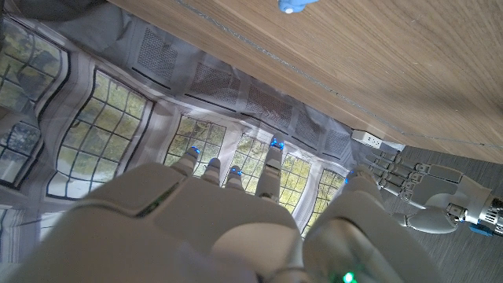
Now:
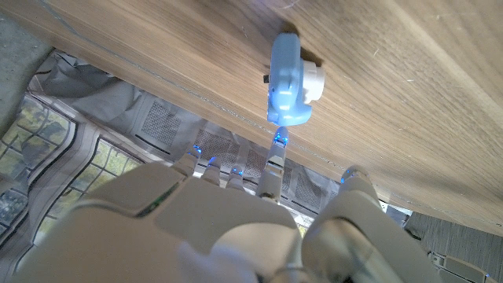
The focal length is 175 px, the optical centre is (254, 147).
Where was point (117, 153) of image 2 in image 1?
[117, 86]
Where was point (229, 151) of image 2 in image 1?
[230, 86]
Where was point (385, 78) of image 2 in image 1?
out of view
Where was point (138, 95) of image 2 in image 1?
[128, 21]
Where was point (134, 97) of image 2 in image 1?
[124, 24]
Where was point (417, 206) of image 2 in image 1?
[410, 137]
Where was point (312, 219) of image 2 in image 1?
[310, 154]
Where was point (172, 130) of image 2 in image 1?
[170, 64]
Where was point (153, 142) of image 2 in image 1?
[152, 76]
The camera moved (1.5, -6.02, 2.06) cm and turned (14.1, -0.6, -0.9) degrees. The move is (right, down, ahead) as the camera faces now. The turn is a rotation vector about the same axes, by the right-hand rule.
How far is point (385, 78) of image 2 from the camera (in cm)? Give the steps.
Same point in image 1: out of view, so can't triangulate
Estimated depth ≈ 14.7 cm
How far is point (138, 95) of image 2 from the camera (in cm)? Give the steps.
Same point in image 1: (128, 21)
Lens distortion: small, but non-square pixels can throw off triangulation
Estimated depth ≈ 59.6 cm
